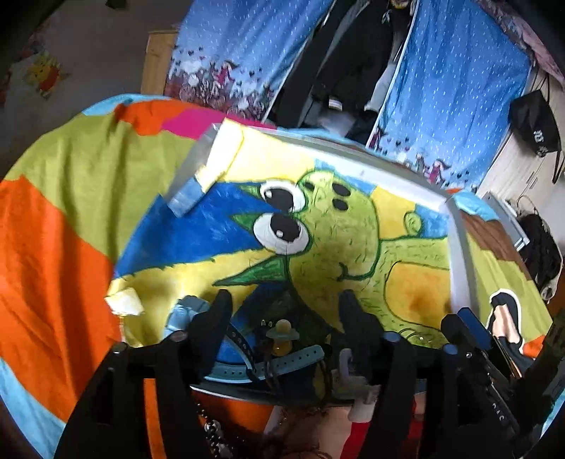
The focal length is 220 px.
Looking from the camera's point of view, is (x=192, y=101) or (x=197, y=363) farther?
(x=192, y=101)

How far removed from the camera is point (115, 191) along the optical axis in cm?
19.7

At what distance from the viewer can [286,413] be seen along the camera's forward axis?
0.458 ft

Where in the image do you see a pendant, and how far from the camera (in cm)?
[281, 335], 14.9 cm

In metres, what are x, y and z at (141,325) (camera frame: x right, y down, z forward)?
(-0.105, 0.065, 0.126)

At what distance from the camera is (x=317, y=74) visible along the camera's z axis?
69.6 cm

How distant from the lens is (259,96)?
29.90 inches

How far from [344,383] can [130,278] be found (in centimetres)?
16.8

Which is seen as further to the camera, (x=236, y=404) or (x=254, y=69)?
(x=254, y=69)

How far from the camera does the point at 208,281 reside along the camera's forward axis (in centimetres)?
17.4

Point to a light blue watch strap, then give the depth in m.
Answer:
(293,360), 0.137 m

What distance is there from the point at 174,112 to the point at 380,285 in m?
0.445

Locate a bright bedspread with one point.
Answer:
(64, 219)

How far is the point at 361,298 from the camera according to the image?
0.624 ft

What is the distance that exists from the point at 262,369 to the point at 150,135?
35.9cm

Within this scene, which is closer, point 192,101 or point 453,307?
point 453,307

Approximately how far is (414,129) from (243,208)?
0.908 m

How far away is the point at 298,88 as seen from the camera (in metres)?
0.755

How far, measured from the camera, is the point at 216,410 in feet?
0.418

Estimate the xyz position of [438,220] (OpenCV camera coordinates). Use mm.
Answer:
(224, -25, 254)

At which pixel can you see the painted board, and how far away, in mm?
(353, 247), 214 mm
